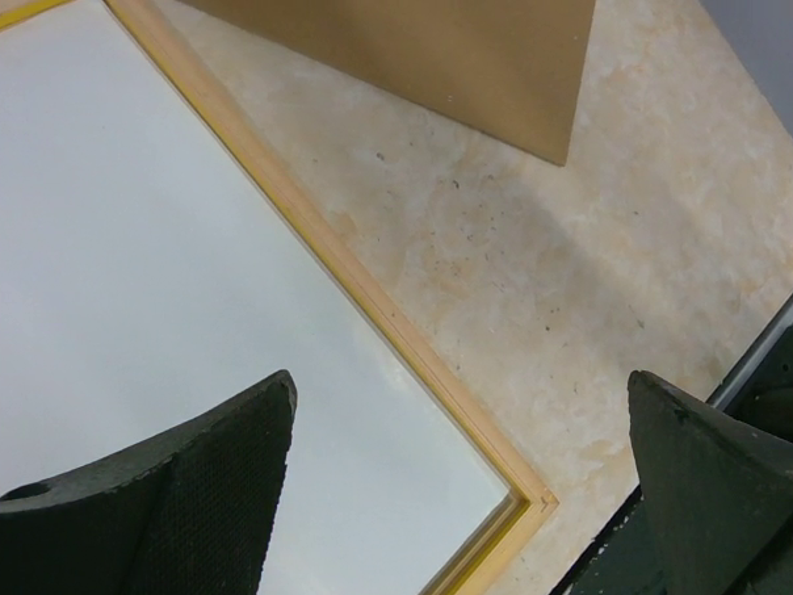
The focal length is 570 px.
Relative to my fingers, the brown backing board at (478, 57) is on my right.
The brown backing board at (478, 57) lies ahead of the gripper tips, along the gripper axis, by 34.8 cm.
